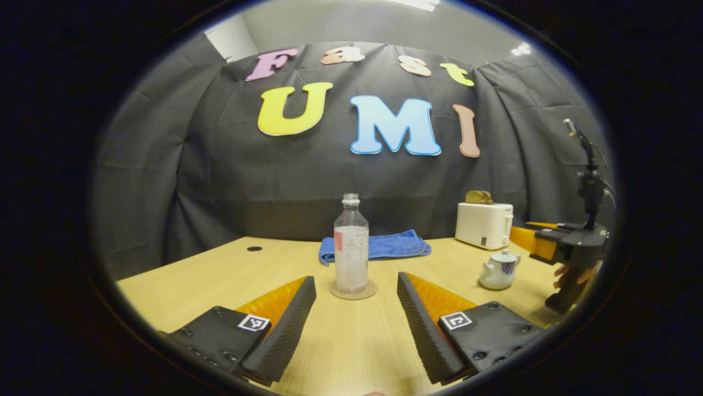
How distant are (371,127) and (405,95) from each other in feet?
0.919

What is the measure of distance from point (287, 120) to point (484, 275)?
86.1cm

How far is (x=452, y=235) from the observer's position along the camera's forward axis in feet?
2.172

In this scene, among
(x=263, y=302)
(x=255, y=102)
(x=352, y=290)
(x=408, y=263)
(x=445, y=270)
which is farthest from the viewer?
(x=255, y=102)

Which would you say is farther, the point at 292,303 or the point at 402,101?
the point at 402,101

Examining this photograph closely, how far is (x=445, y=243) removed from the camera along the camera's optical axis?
594mm

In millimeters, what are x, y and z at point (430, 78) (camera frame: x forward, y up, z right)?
(642, 760, 432)

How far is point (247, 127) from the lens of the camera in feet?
2.054

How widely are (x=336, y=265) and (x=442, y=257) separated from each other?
34.9cm

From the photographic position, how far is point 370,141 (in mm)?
636

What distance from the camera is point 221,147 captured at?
2.039 feet

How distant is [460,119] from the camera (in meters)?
0.645

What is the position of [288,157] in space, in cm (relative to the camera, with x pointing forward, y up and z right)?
(63.6, 20.0, -24.5)

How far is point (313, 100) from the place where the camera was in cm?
63.3

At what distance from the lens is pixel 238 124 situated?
0.623 m

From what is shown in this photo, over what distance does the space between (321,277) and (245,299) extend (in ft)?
0.622

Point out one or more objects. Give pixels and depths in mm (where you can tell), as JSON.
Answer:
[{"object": "table", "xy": [181, 286]}, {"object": "bottle", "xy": [351, 250], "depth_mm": 291}, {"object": "folded blue towel", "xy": [393, 245], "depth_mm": 547}, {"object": "round coaster", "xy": [353, 291], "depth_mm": 293}]

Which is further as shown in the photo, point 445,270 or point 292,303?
point 445,270
